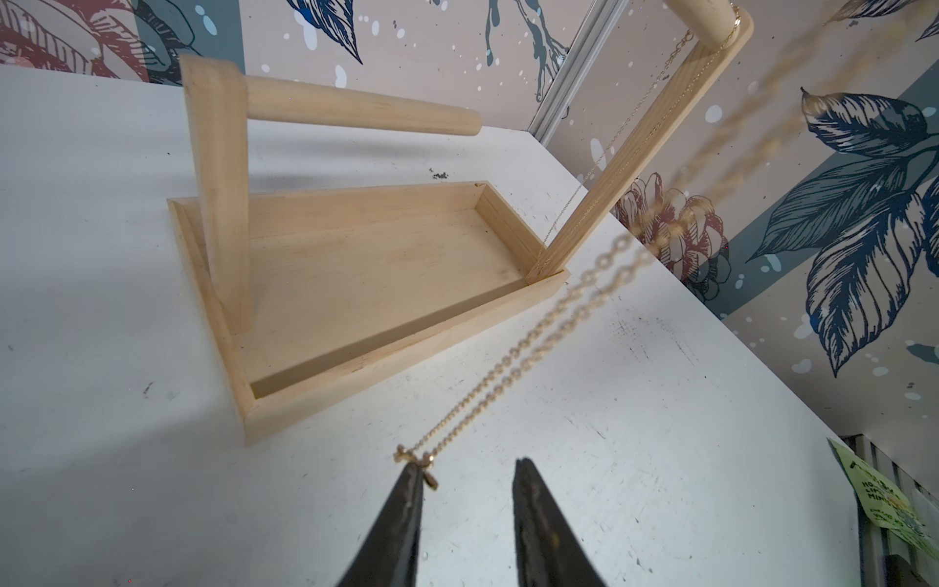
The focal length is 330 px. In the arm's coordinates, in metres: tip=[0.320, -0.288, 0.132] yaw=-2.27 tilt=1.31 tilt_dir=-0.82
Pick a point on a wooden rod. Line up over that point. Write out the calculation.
Wooden rod: at (281, 101)
Where the gripper would land: (374, 557)
Error right in the image ≈ -0.092 m
Error up in the image ≈ 0.107 m
Image right, in the arm's axes = (cos(yaw), sin(yaw)) = (cos(-2.27), sin(-2.27)) = (-0.644, -0.765)
Image up, in the arm's axes = (-sin(yaw), cos(yaw)) = (0.765, -0.644)
Move = error right × image right + error up × image up = -0.092 × (-0.644, -0.765) + 0.107 × (0.765, -0.644) = (0.141, 0.001) m
New position = tip + move = (0.320, -0.288) + (0.141, 0.001) = (0.461, -0.287) m
Length of the move = √(0.141² + 0.001²) = 0.141 m
Lined up before moving (within 0.02 m)? 0.141 ≥ 0.02, so no
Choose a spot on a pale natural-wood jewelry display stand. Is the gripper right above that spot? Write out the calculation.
Pale natural-wood jewelry display stand: at (344, 282)
Where the gripper would land: (374, 557)
Error right in the image ≈ -0.060 m
Error up in the image ≈ 0.163 m
Image right, in the arm's axes = (cos(yaw), sin(yaw)) = (cos(-2.27), sin(-2.27)) = (-0.644, -0.765)
Image up, in the arm's axes = (-sin(yaw), cos(yaw)) = (0.765, -0.644)
Move = error right × image right + error up × image up = -0.060 × (-0.644, -0.765) + 0.163 × (0.765, -0.644) = (0.163, -0.059) m
New position = tip + move = (0.320, -0.288) + (0.163, -0.059) = (0.483, -0.347) m
Length of the move = √(0.163² + (-0.059)²) = 0.173 m
Lined up (within 0.02 m)? 0.173 ≥ 0.02, so no
